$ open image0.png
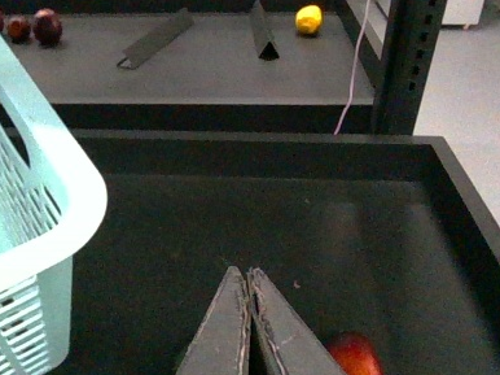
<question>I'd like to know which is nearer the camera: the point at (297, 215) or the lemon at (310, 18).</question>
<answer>The point at (297, 215)</answer>
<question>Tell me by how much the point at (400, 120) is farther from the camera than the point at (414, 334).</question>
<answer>21.8 cm</answer>
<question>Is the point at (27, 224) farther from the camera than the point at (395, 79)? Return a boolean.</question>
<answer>False</answer>
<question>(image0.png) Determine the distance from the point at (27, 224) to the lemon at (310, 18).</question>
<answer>109.5 cm</answer>
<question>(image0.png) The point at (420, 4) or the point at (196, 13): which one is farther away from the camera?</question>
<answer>The point at (196, 13)</answer>
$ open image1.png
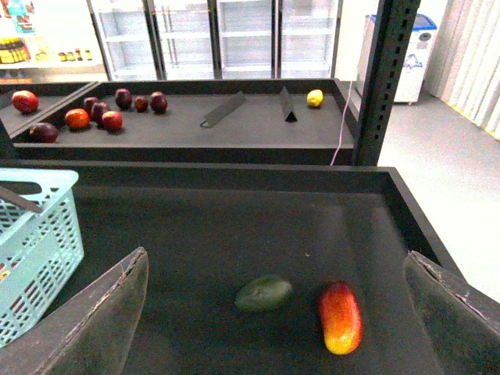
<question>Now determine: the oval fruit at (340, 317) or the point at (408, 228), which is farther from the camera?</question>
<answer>The point at (408, 228)</answer>
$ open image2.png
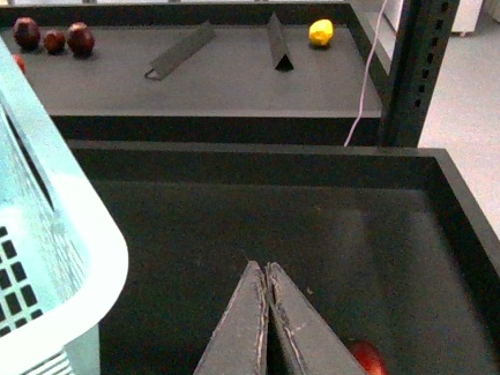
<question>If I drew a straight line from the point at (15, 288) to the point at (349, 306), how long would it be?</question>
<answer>40.0 cm</answer>
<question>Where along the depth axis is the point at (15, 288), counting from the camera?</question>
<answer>38.1 cm</answer>
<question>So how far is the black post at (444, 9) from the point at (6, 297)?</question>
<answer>64.0 cm</answer>
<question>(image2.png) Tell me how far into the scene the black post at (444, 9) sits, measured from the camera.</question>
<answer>63.9 cm</answer>
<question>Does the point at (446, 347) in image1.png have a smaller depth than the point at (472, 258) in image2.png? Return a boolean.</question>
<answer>True</answer>
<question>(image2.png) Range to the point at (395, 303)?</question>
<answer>60.6 cm</answer>
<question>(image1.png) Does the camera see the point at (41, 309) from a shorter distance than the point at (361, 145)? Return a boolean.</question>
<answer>True</answer>
